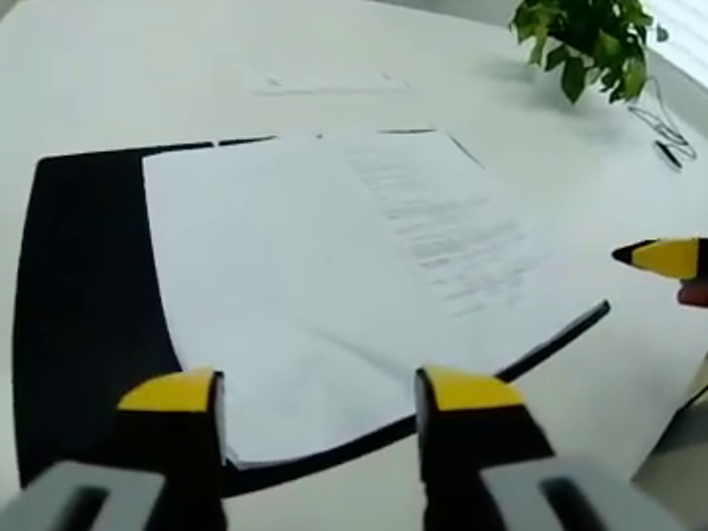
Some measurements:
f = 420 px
Query: From the spot at column 179, row 183, how far is the folder near column 89, row 303?
Result: They're about 14.2 centimeters apart.
Query: From the spot at column 162, row 311, how far is the spot at column 358, row 307?
Result: They're about 13.6 centimeters apart.
Query: From the spot at column 498, row 305, how far is the spot at column 524, row 174?
Result: They're about 26.3 centimeters apart.
Query: From the spot at column 242, row 223, how far is the spot at column 439, row 238?
Result: They're about 17.0 centimeters apart.
Query: Which is more close to camera, the spot at column 439, row 238 or the folder near column 89, row 303?
Result: The folder near column 89, row 303 is nearer.
